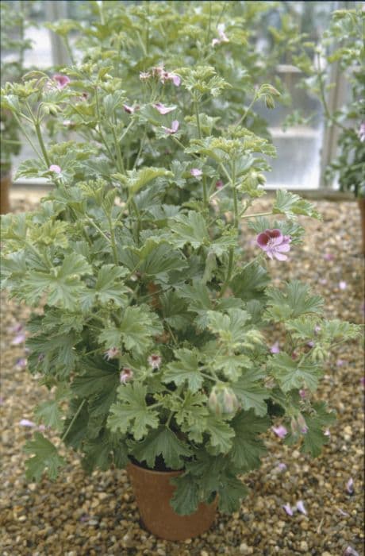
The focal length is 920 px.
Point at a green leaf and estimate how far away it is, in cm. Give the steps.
Location: (59, 282)
Edges: (27, 297), (90, 268)
Size in the image = √((90 - 27)² + (297 - 268)²) = 69 px
Actual size ≈ 10.4 cm
Depth = focal length · actual size / size in the image = 920 · 10.4 / 69 = 138.7 cm
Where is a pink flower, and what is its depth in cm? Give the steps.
Location: (274, 244)
Edges: (259, 233), (287, 257)
Size in the image = √((287 - 259)² + (257 - 233)²) = 37 px
Actual size ≈ 6.2 cm
Depth = focal length · actual size / size in the image = 920 · 6.2 / 37 = 154.2 cm
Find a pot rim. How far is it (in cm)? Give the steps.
Location: (157, 472)
Edges: (128, 464), (182, 472)
Size in the image = √((182 - 128)² + (472 - 464)²) = 55 px
Actual size ≈ 9.9 cm
Depth = focal length · actual size / size in the image = 920 · 9.9 / 55 = 165.6 cm
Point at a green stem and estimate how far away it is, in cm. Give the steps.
Location: (228, 272)
Edges: (221, 296), (233, 248)
Size in the image = √((233 - 221)² + (296 - 248)²) = 49 px
Actual size ≈ 8.5 cm
Depth = focal length · actual size / size in the image = 920 · 8.5 / 49 = 159.6 cm
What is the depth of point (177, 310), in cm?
159.2
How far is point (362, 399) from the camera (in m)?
2.159
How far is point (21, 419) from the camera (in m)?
2.135
